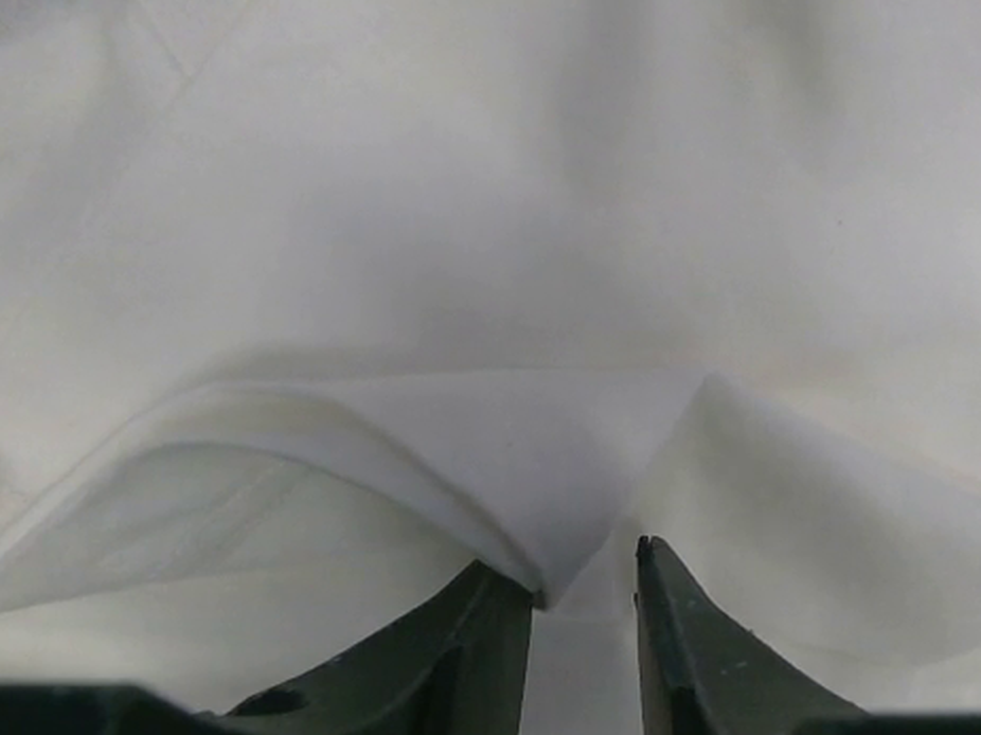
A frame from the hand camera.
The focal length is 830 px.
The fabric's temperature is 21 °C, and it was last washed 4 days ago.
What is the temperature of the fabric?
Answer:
21 °C
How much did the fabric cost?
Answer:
The photo doesn't show what the fabric cost, so I can't tell.
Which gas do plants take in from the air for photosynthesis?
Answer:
Carbon dioxide
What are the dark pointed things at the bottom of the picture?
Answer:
Gripper fingers
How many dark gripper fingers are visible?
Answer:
Two
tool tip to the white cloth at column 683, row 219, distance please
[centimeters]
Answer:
Around 6.3 cm
